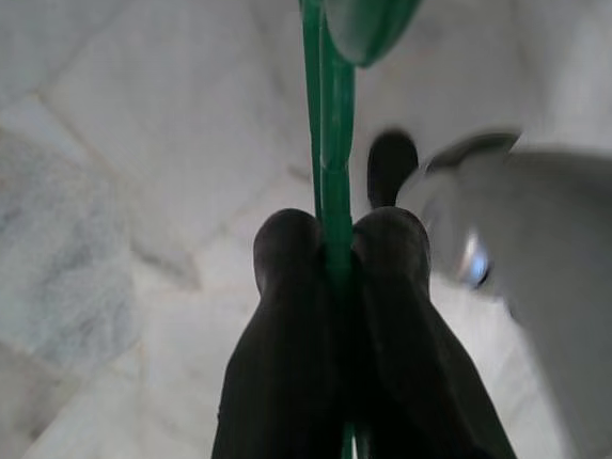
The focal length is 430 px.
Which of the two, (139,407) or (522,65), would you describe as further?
(139,407)

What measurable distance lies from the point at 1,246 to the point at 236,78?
1.388 feet

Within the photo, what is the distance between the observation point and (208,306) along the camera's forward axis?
24.65 inches

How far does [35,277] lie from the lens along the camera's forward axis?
62.9 centimetres

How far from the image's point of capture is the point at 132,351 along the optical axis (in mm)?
649

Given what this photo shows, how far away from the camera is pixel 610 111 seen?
1.806 ft

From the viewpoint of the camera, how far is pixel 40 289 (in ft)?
2.074

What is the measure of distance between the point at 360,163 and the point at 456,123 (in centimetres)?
13.2

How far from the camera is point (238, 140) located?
0.566m

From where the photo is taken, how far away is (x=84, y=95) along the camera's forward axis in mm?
559

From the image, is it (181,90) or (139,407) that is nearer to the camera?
(181,90)

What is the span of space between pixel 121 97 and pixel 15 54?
147mm

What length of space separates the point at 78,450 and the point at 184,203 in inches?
18.17

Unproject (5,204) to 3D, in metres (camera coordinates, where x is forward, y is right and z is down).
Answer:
(0.589, -0.422, -0.035)

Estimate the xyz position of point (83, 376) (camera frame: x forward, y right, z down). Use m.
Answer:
(0.660, -0.350, 0.231)

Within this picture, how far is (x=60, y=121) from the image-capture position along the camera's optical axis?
0.565m

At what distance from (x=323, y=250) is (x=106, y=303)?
2.091 ft

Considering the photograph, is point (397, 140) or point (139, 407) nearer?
point (397, 140)

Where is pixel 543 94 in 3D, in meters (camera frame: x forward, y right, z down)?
(0.547, 0.301, -0.172)

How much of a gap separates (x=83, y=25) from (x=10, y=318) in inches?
17.58

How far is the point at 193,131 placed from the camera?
0.566 m
